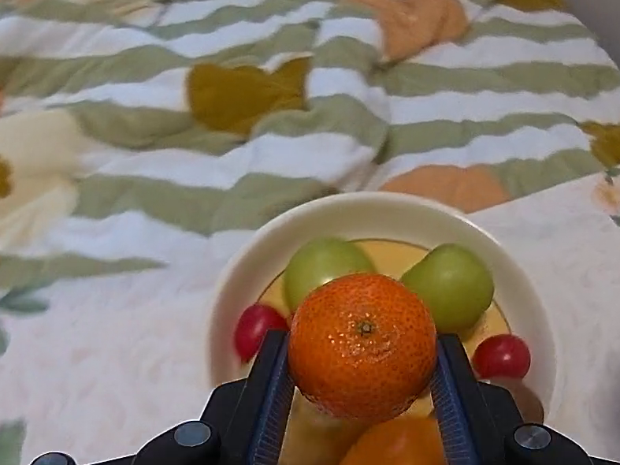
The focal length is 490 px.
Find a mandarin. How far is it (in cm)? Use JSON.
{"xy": [362, 345], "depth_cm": 10.0}
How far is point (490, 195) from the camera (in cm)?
54.2
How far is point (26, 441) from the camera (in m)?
0.215
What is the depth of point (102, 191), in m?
0.549
